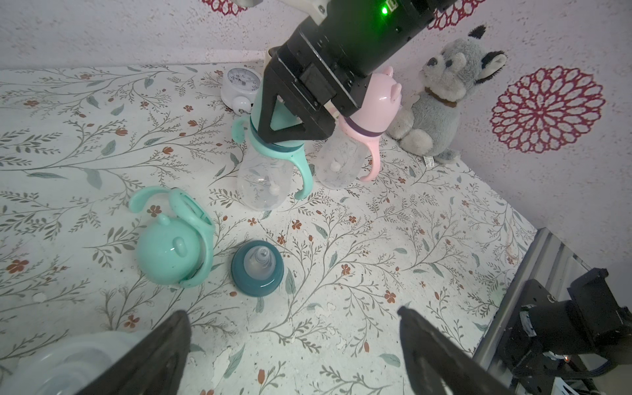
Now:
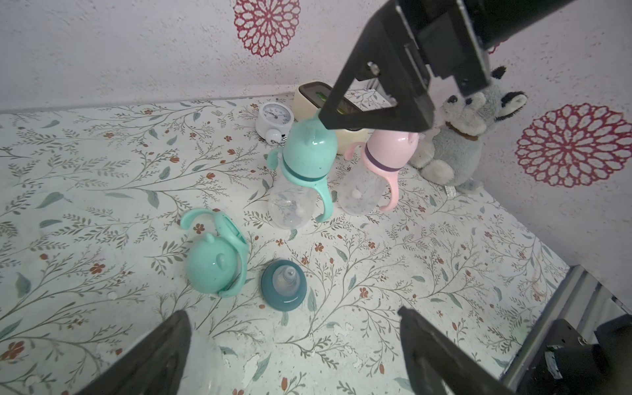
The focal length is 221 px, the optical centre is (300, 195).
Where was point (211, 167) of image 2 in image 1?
[168, 140]
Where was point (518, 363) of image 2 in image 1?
[496, 325]
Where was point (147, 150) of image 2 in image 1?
[85, 121]
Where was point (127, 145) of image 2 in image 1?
[58, 115]
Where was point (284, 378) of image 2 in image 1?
[261, 370]
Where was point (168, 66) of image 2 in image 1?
[107, 20]
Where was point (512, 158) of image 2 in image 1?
[487, 126]
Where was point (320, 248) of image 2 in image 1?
[298, 225]
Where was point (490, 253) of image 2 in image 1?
[467, 221]
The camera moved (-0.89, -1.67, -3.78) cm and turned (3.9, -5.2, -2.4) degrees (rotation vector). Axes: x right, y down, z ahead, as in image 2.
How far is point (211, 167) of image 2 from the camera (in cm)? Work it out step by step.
In image 1: (168, 140)
Lens distortion: small
Without the rotation = (168, 140) rotated by (-3.9, 5.2, 2.4) degrees = (197, 153)
Parallax in x = 197 - 211 = -14 px
Pixels from centre = 197 - 300 = -103 px
Depth = (focal length × move right - pixels from centre × move ahead) / parallax = (221 × (-0.89) - (-103) × (-3.78)) / (-14) = (-196.69 - 389.34) / (-14) = -586.03 / (-14) = 41.9 cm
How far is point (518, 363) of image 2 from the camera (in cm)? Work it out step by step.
In image 1: (496, 325)
Lens distortion: small, but non-square pixels can throw off triangulation
Depth by eye ≈ 34.4 cm
